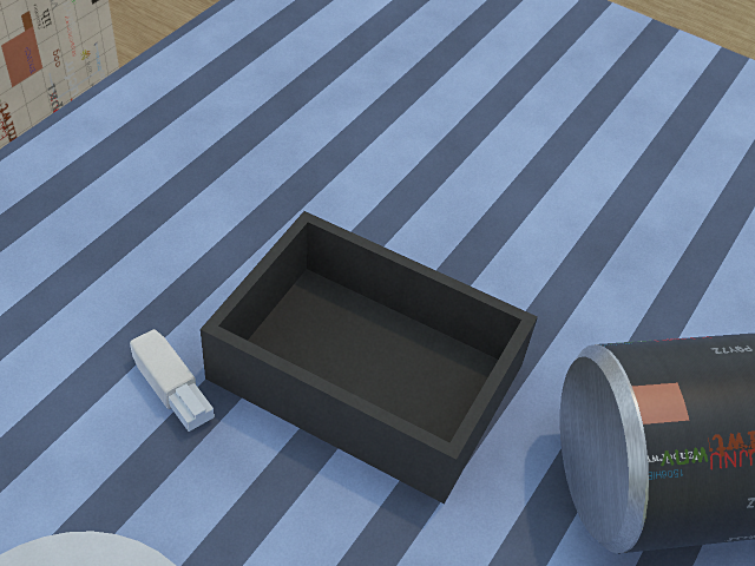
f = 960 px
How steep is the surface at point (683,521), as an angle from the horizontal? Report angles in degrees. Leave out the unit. 74
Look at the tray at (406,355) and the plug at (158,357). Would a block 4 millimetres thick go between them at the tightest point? Yes
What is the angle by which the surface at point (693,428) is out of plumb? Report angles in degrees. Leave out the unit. 67
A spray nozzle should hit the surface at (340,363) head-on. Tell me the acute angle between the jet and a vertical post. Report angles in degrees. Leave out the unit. 0
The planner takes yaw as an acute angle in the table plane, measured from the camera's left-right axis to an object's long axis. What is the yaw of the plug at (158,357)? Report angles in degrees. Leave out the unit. 52
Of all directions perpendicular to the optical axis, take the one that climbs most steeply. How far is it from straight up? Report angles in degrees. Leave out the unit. 49
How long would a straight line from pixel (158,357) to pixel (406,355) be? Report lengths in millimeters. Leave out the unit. 103
